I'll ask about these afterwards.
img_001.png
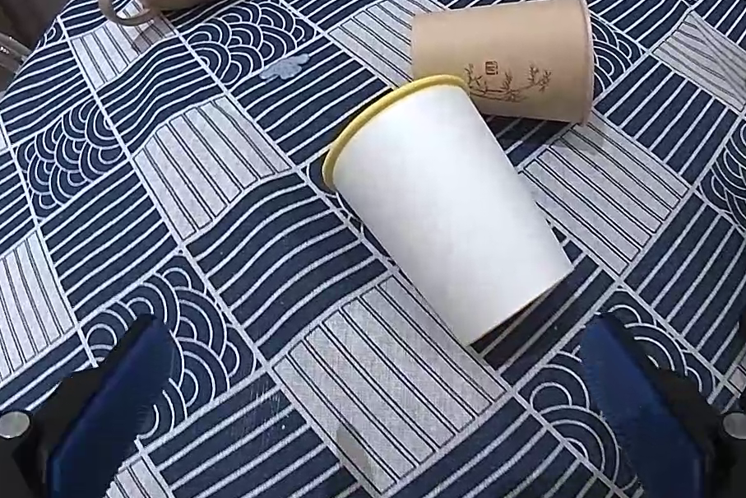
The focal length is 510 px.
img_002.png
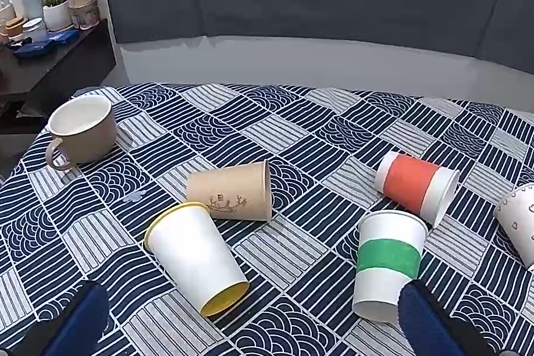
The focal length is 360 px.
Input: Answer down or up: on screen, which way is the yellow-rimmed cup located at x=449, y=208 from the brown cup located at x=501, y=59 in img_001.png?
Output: down
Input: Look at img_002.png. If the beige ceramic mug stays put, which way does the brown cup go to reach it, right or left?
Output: left
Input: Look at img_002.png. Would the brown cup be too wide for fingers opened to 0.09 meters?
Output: No.
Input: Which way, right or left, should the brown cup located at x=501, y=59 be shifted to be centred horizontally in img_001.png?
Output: left
